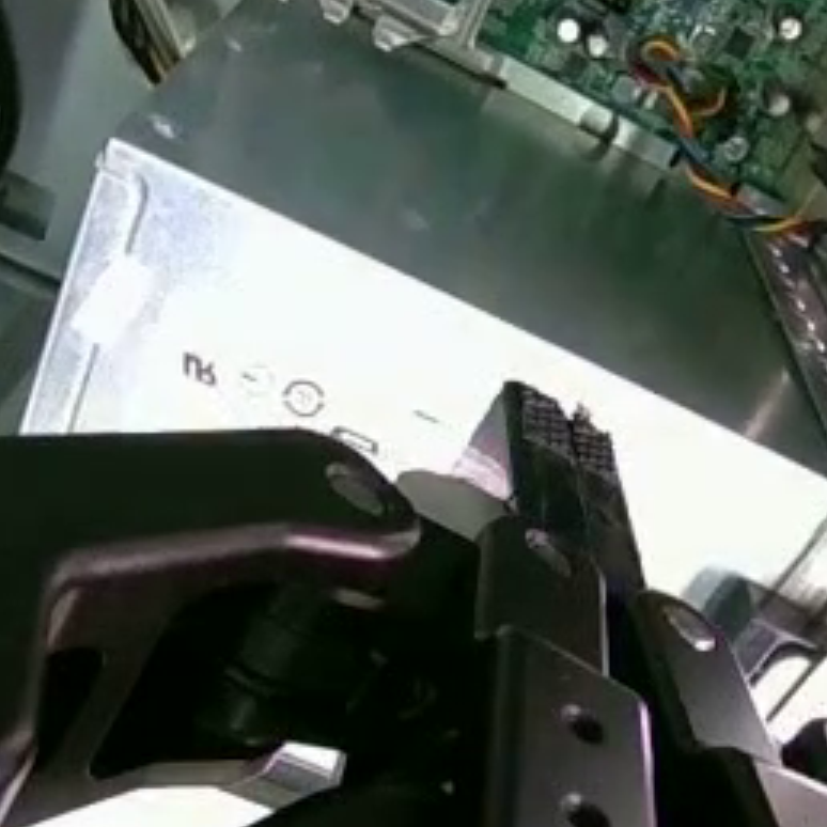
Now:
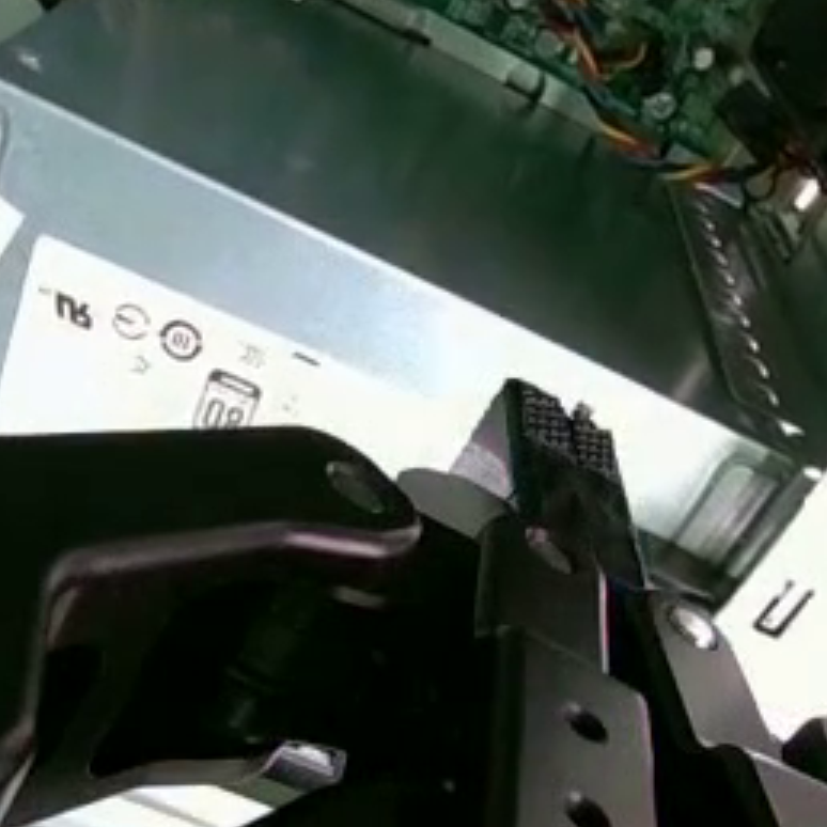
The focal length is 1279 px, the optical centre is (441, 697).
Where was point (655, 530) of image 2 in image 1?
[757, 579]
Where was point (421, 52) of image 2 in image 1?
[497, 95]
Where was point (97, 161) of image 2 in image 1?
[232, 228]
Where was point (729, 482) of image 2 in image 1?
out of view
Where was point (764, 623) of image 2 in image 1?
out of view
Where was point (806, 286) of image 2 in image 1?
out of view
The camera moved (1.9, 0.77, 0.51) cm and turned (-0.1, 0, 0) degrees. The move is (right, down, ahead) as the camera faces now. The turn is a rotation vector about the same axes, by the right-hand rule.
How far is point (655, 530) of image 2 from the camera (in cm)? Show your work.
Match in image 1: (757, 579)
Lens distortion: small
With the camera's turn undone = (757, 579) rotated by (0.1, 0, 0) degrees = (757, 577)
Shift in x = 757 − 655 = 102 px
Pixels from centre = 757 − 441 = 316 px
Depth = (focal length × move right − pixels from centre × move ahead) ÷ shift = (1279 × 1.9 − 316 × 0.51) ÷ 102 = (2430.1 − 161.16) ÷ 102 = 2268.94 ÷ 102 = 22.2 cm
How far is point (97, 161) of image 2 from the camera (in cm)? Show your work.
Match in image 1: (232, 228)
Lens distortion: small
With the camera's turn undone = (232, 228) rotated by (0.1, 0, 0) degrees = (232, 225)
Shift in x = 232 − 97 = 135 px
Pixels from centre = 232 − 441 = -209 px
Depth = (focal length × move right − pixels from centre × move ahead) ÷ shift = (1279 × 1.9 − (-209) × 0.51) ÷ 135 = (2430.1 − (-106.59)) ÷ 135 = 2536.69 ÷ 135 = 18.8 cm
